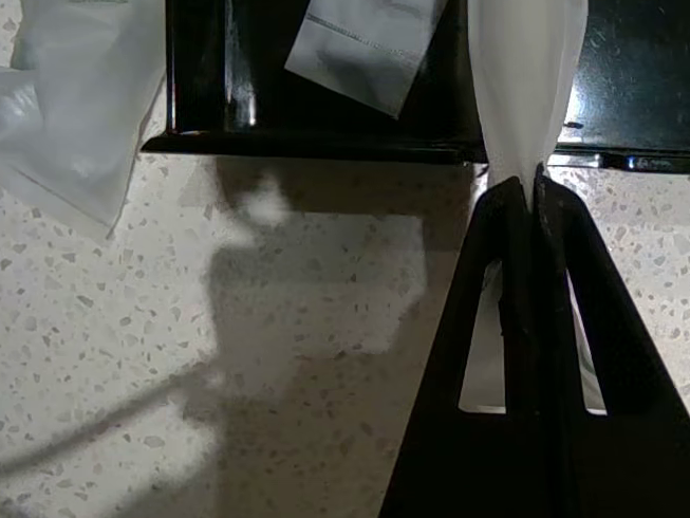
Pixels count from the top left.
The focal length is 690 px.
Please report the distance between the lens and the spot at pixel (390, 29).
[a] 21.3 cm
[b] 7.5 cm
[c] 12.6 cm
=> [a]
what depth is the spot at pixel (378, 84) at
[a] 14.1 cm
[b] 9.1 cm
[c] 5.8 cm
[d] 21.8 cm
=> [d]
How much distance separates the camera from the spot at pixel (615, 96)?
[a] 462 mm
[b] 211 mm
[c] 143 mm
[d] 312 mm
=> [b]
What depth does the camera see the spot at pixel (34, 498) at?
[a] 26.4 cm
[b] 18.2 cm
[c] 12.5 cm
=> [a]
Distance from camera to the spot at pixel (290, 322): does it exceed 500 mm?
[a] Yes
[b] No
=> [b]
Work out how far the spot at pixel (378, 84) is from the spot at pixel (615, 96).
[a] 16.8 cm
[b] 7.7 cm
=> [b]
